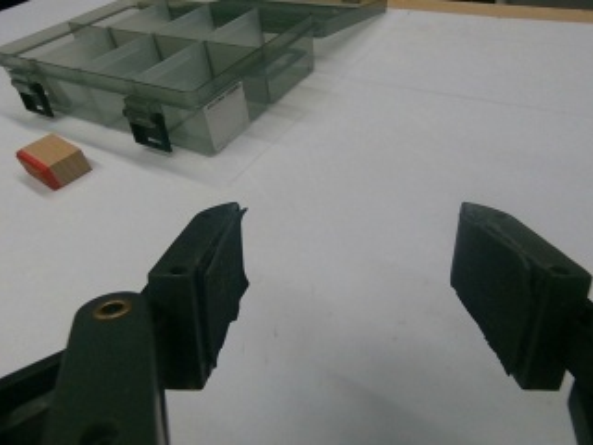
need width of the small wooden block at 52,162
1.1 in
